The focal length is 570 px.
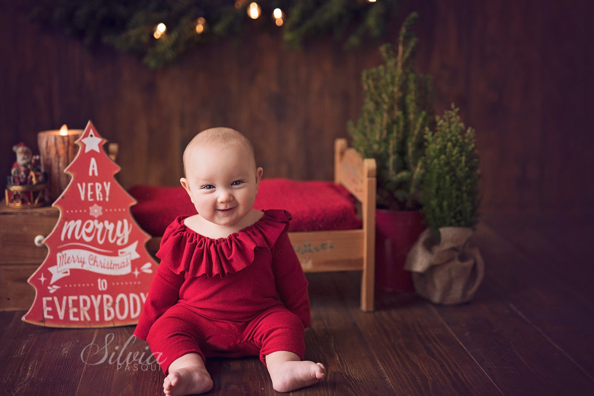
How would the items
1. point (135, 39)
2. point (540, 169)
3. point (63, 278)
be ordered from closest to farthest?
point (63, 278) → point (135, 39) → point (540, 169)

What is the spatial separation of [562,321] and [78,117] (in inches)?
90.5

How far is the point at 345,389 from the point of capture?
151cm

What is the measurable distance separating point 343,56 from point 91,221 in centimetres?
159

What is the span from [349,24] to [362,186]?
3.67ft

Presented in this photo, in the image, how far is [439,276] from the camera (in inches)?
81.5

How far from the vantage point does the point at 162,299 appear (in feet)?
5.47

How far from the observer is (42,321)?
6.08ft

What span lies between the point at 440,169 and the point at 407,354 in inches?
26.1

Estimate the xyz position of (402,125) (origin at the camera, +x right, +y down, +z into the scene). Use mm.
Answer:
(392, -270, 2142)

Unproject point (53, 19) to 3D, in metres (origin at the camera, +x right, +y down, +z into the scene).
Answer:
(-1.12, -0.82, 2.63)

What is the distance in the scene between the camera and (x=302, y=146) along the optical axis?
9.81ft

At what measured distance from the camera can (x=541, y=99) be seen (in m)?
3.08

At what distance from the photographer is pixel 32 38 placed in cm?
269

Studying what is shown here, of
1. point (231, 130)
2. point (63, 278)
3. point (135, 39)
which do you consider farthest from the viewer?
point (135, 39)

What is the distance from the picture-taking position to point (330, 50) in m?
2.89

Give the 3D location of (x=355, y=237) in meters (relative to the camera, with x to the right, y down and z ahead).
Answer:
(0.20, 0.14, 2.00)

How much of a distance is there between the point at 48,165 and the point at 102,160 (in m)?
0.27

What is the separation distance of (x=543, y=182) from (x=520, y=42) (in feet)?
2.54

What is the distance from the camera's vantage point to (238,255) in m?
1.58

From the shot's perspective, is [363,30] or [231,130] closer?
[231,130]

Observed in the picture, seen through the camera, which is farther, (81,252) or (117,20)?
(117,20)

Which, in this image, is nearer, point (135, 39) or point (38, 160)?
point (38, 160)
